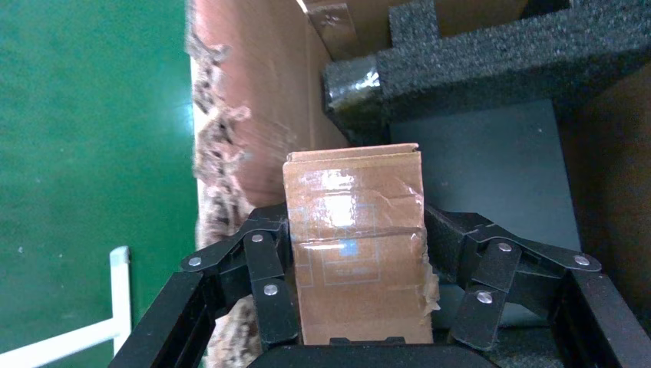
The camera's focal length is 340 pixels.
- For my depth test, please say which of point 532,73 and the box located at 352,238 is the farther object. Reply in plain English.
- For point 532,73 versus the box located at 352,238, the deeper object is point 532,73.
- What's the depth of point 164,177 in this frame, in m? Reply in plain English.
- From the lens, point 164,177 is about 0.396 m away.
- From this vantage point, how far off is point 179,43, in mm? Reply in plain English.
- The range from the camera to point 179,43 is 396 mm.
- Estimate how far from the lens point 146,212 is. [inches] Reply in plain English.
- Point 146,212 has a depth from the camera of 15.8 in.
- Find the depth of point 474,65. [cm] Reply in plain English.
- Looking through the camera, point 474,65 is about 26.2 cm away.
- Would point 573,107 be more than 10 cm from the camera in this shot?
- yes
